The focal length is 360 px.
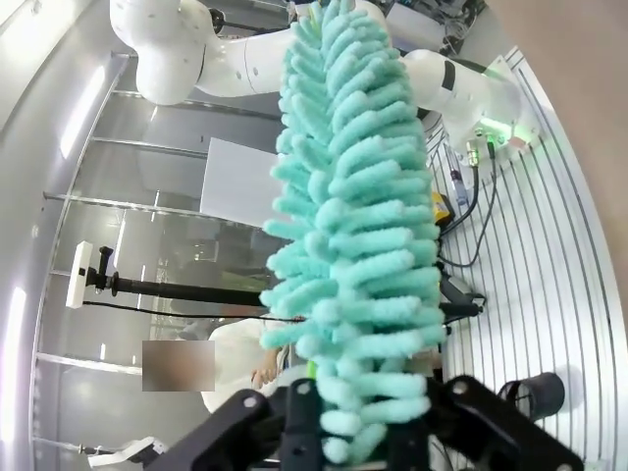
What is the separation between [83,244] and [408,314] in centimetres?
39.0

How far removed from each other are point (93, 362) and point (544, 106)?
9.022 ft

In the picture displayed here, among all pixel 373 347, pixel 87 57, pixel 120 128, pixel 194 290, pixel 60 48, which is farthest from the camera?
pixel 120 128

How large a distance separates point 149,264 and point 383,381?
2.75 meters

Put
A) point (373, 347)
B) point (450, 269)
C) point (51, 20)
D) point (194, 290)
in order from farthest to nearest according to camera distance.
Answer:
point (51, 20), point (450, 269), point (194, 290), point (373, 347)

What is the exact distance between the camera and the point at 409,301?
94mm

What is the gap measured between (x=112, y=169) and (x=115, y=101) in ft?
2.33

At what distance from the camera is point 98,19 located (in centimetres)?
213.4

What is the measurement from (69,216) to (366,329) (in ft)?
9.52

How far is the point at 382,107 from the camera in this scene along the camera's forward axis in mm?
112

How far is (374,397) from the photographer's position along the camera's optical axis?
0.295 ft

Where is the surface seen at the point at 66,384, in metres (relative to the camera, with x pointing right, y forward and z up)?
(-1.751, 1.902, -1.000)

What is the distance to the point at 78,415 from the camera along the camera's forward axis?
1.87 m

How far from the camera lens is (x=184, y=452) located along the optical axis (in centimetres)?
7.8

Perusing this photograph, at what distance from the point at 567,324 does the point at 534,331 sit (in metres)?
0.07

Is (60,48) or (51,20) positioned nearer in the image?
(51,20)

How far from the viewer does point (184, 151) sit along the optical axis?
9.549 feet

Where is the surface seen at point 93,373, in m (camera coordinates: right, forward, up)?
(-1.563, 2.030, -0.927)

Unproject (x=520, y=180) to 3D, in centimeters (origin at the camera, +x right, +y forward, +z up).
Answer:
(39.7, 59.7, 12.0)

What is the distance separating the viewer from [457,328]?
0.72m

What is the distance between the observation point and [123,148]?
8.683 ft

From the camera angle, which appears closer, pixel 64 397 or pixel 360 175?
pixel 360 175
